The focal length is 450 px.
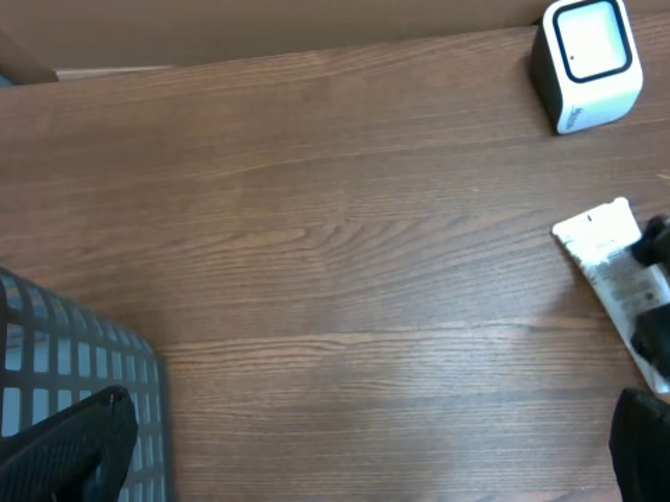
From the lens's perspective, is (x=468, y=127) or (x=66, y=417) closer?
(x=66, y=417)

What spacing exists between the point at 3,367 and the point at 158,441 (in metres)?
0.206

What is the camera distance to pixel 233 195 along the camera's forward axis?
56.0 cm

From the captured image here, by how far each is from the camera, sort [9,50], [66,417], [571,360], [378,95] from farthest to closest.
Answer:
[9,50]
[378,95]
[571,360]
[66,417]

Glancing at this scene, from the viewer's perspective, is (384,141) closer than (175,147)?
Yes

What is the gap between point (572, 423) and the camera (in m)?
0.422

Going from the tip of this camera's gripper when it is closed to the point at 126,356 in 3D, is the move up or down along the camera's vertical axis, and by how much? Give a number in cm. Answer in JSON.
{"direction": "down", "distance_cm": 5.7}

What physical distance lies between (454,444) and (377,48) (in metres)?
0.489

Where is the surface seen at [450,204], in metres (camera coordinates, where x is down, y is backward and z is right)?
(-0.053, -0.512, 0.132)

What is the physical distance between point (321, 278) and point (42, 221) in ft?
1.206

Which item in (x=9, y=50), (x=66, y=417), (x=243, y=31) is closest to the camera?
(x=66, y=417)

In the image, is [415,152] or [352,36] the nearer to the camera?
[415,152]

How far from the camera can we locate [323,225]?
1.735 feet

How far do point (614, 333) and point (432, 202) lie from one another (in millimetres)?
235

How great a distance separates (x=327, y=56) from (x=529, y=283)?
0.390 m

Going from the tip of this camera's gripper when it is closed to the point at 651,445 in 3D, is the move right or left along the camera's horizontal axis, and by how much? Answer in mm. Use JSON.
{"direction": "right", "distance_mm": 49}

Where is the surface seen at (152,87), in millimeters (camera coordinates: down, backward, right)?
(-223, -633, -246)

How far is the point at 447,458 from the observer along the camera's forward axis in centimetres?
43.2

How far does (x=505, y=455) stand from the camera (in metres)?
0.424

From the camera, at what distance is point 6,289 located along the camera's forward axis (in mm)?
288

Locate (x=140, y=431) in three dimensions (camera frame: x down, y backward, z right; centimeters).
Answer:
(15.7, -40.4, -16.8)

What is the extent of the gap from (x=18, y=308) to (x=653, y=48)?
70.0cm

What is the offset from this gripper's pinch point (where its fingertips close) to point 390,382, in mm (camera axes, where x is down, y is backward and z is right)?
(102, -368, 51)

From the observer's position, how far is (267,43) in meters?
0.633

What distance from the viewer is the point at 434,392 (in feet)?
1.485

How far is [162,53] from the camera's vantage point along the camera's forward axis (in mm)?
670

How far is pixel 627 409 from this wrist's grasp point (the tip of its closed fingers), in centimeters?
5.2
